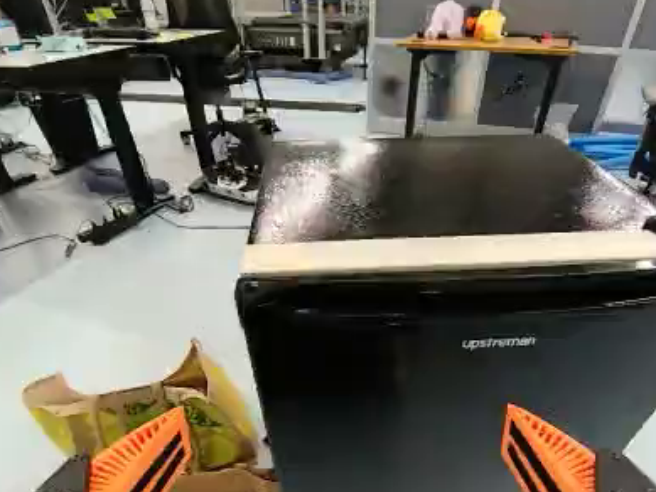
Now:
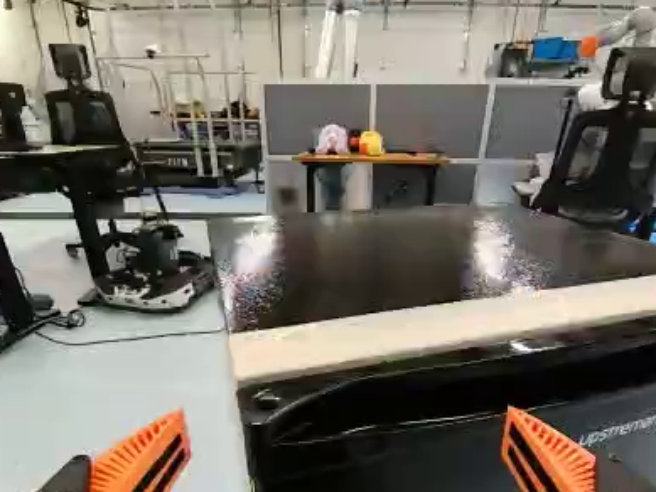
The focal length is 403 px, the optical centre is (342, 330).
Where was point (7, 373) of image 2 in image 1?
[136, 245]
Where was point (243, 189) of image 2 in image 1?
[349, 74]
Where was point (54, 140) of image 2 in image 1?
[170, 22]
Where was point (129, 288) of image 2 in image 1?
[229, 180]
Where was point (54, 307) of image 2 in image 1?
[170, 192]
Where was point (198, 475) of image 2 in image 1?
hidden
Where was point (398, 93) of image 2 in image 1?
out of view
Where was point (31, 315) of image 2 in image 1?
[152, 198]
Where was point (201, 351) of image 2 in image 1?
hidden
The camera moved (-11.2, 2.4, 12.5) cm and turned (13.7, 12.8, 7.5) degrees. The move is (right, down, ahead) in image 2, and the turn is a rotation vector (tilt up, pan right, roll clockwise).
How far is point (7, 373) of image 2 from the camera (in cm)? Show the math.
In image 1: (136, 245)
Lens distortion: small
Corrected for the turn = (136, 245) rotated by (-13.7, -12.8, -7.5) degrees = (5, 375)
Parallax in x = 5 - 7 = -2 px, too small to triangulate
Depth by eye ≈ 154.1 cm
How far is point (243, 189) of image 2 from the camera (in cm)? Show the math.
In image 1: (349, 74)
Lens distortion: small
Corrected for the turn = (349, 74) rotated by (-13.7, -12.8, -7.5) degrees = (237, 195)
Parallax in x = 237 - 243 = -6 px, too small to triangulate
Depth by eye ≈ 541.2 cm
